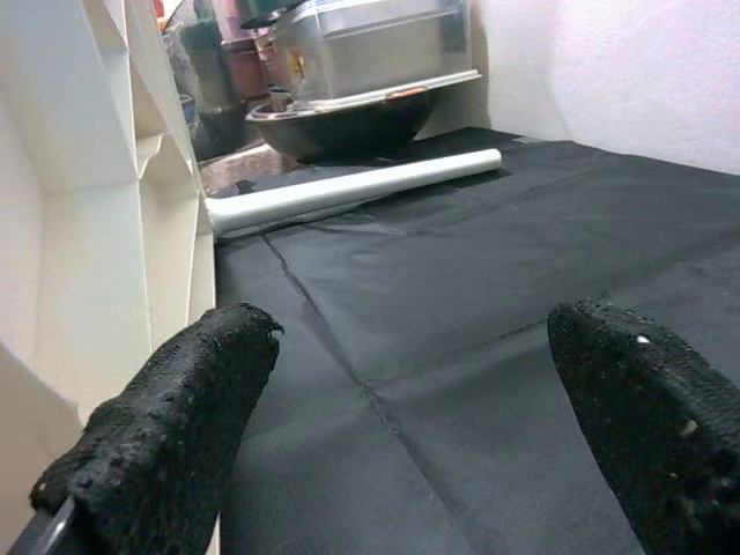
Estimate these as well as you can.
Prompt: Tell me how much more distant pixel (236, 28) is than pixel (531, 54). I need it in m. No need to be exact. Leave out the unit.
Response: 0.34

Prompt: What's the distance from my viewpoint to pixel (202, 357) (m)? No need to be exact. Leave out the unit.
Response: 0.07

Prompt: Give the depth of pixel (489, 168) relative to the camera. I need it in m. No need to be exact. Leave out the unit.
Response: 0.63

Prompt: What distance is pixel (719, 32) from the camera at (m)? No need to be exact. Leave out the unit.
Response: 0.48

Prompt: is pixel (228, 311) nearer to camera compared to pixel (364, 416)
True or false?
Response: True

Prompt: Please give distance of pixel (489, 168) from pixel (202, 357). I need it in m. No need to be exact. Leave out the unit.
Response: 0.61

